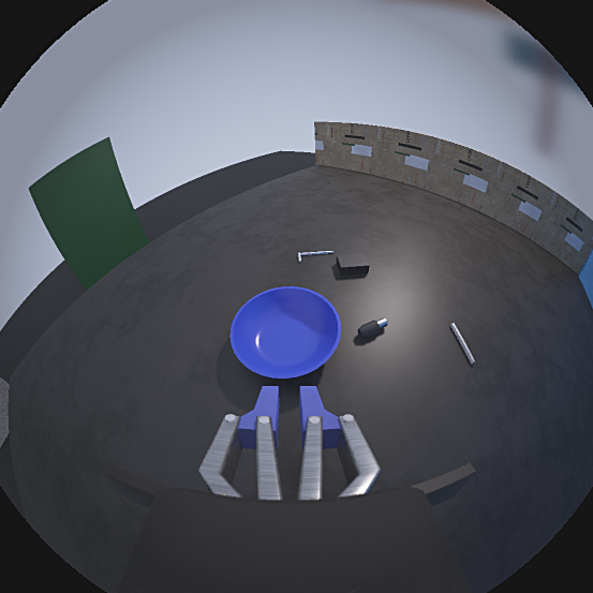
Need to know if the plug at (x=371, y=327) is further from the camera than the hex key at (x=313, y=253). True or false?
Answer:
False
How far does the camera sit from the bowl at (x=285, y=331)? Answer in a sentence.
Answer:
The z-distance from the camera to the bowl at (x=285, y=331) is 9.2 inches.
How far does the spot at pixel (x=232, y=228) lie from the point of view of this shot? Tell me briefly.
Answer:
The spot at pixel (x=232, y=228) sits 16.3 inches from the camera.
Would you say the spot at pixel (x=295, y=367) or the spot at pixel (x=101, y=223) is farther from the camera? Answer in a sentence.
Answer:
Between the spot at pixel (x=101, y=223) and the spot at pixel (x=295, y=367), the one that lies farther from the camera is the spot at pixel (x=101, y=223).
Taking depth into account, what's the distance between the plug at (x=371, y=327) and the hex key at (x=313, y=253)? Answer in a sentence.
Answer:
The direct distance between the plug at (x=371, y=327) and the hex key at (x=313, y=253) works out to 6.2 inches.
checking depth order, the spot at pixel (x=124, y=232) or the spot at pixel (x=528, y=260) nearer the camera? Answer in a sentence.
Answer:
In this photo, of the spot at pixel (x=124, y=232) and the spot at pixel (x=528, y=260), the one closer to the camera is the spot at pixel (x=528, y=260).
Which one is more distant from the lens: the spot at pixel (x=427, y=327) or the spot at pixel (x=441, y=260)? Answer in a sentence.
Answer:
Between the spot at pixel (x=427, y=327) and the spot at pixel (x=441, y=260), the one lying at greater depth is the spot at pixel (x=441, y=260).
